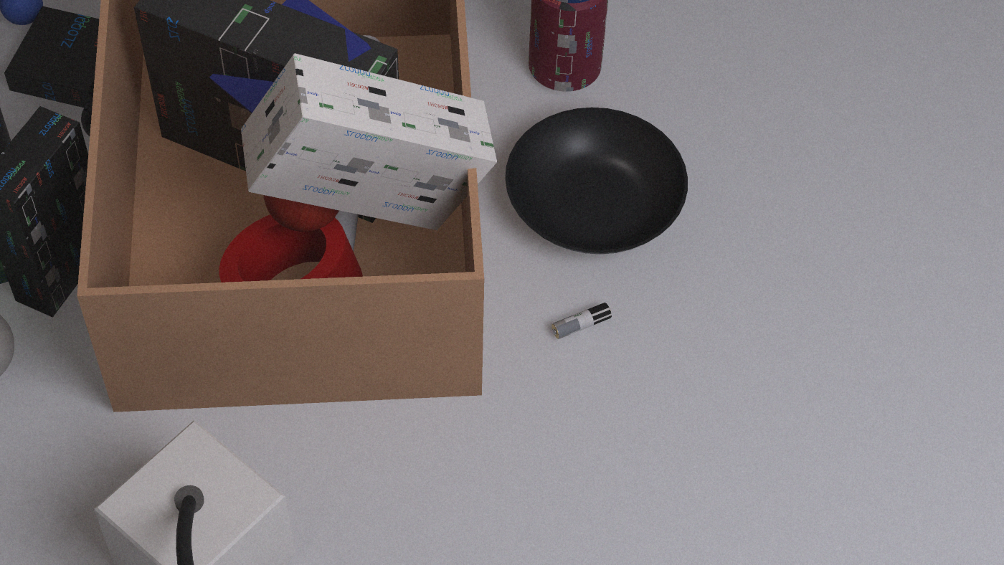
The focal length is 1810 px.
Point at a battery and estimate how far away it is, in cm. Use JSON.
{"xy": [581, 320], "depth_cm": 151.1}
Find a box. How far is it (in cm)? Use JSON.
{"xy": [365, 143], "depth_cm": 135.2}
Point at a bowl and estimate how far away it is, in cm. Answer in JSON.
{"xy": [596, 180], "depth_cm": 160.6}
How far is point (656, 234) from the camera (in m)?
1.534
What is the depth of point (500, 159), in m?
1.622
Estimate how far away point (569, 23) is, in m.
1.584
